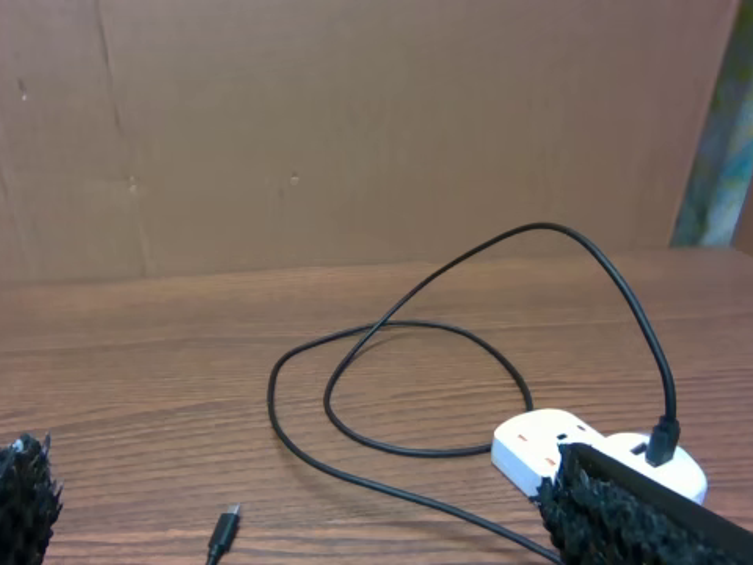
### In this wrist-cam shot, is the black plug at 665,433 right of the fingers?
Yes.

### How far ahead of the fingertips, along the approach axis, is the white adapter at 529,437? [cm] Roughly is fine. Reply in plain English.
For the fingertips to be even with the white adapter at 529,437, the arm must advance 18 cm.

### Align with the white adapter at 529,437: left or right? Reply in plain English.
To bring the tool in line with the white adapter at 529,437, nudge it right.

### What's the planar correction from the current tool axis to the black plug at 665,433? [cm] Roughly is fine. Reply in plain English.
To center the black plug at 665,433 on the tool axis, the gripper moves 18 cm right and 10 cm down.

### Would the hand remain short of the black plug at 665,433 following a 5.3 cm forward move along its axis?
Yes.

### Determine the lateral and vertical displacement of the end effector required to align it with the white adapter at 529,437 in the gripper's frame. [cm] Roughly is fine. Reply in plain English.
The sideways and vertical offset from the gripper's axis to the white adapter at 529,437 is 14 cm right and 16 cm down.

